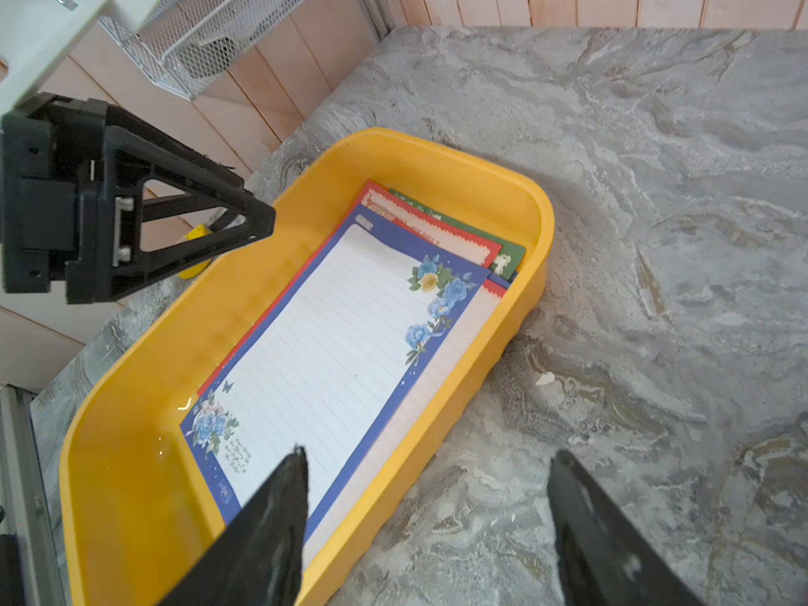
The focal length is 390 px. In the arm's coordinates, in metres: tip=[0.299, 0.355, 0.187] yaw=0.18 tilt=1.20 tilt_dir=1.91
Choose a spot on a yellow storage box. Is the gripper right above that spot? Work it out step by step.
Yellow storage box: at (140, 510)
Going straight down, the gripper lands at: (545, 551)
Gap right in the image ≈ -0.278 m
Gap up in the image ≈ 0.026 m
Image right, in the arm's axes = (cos(yaw), sin(yaw)) = (cos(0.18), sin(0.18)) = (0.984, 0.179)
Image up, in the arm's axes = (-sin(yaw), cos(yaw)) = (-0.179, 0.984)
Move = gap right * image right + gap up * image up = -0.278 * (0.984, 0.179) + 0.026 * (-0.179, 0.984) = (-0.278, -0.024) m
New position = tip + move = (0.299, 0.355) + (-0.278, -0.024) = (0.021, 0.331) m
Distance to move = sqrt((-0.278)^2 + (-0.024)^2) = 0.279 m
Lined up (within 0.02 m)? 0.279 >= 0.02, so no
